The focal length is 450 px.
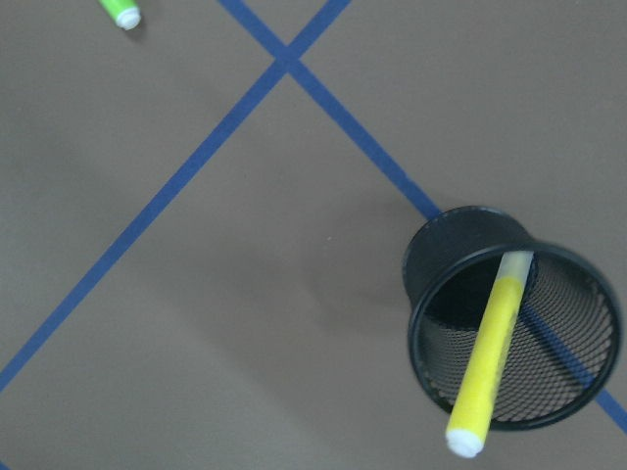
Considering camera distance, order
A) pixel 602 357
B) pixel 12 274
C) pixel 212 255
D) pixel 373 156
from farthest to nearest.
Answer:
pixel 12 274
pixel 212 255
pixel 373 156
pixel 602 357

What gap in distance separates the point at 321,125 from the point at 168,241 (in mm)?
130

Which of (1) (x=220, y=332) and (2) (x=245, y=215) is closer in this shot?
(2) (x=245, y=215)

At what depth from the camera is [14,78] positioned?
0.972ft

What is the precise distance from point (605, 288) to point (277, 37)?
0.711 feet

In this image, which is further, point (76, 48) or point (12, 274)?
point (12, 274)

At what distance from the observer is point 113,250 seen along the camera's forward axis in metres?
0.318

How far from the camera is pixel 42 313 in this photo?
13.31 inches

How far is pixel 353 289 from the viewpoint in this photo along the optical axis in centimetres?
30.4

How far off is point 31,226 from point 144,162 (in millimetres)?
100

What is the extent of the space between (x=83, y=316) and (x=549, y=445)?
34.4 cm

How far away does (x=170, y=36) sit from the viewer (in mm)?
278

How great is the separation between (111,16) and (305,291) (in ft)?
0.695

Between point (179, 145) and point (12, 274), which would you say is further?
point (12, 274)

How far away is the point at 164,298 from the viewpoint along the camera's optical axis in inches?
12.69

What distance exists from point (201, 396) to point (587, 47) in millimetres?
337

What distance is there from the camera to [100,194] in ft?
1.013

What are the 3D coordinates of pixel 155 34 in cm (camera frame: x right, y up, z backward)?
(-9.7, 12.4, -27.9)

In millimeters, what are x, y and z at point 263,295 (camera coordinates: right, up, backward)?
(-35, -40, -312)

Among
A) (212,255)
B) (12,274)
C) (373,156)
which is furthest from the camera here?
(12,274)

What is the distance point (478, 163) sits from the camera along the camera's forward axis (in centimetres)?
27.4

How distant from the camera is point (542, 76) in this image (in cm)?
25.8

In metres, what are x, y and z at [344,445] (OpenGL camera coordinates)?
(0.023, -0.153, -0.335)
